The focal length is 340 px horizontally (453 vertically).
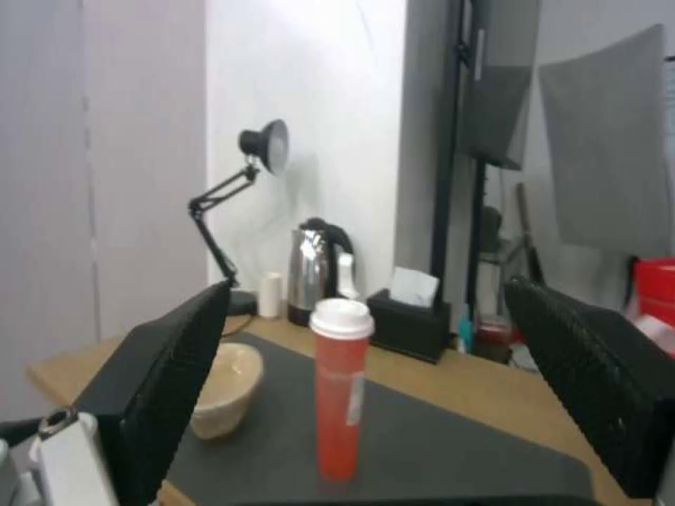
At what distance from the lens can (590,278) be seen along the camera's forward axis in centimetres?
284.8

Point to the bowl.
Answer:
[224,394]

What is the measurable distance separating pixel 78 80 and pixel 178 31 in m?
0.374

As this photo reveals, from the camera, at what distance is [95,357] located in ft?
2.568

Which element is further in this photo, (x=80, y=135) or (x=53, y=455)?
(x=80, y=135)

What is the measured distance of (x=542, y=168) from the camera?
285.9 centimetres

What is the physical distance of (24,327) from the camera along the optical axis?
3.666 feet

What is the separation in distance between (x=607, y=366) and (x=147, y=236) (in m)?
1.497

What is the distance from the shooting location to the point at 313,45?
1.093 meters

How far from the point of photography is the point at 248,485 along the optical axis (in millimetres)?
481

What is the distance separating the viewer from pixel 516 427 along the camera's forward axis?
0.641m

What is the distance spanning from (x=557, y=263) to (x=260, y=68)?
2867 millimetres

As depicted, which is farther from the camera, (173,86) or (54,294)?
(173,86)

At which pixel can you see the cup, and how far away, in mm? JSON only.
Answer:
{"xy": [342, 394], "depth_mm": 468}

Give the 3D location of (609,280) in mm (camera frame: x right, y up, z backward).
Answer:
(2211, -157, -2766)

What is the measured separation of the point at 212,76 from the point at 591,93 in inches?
62.43

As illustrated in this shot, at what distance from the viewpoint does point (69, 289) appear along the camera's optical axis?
46.77 inches

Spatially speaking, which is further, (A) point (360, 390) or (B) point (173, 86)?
(B) point (173, 86)

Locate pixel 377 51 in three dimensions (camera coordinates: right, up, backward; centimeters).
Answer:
(11.3, 43.8, -97.8)
